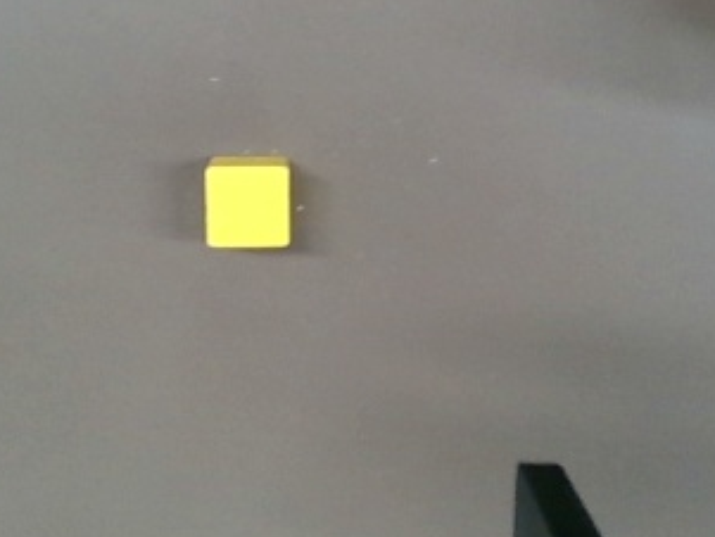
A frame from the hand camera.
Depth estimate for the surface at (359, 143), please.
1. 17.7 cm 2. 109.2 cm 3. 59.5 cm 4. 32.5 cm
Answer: 3.
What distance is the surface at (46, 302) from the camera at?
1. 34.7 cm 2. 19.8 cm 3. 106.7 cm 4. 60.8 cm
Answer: 4.
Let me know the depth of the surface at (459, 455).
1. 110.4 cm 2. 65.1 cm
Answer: 2.
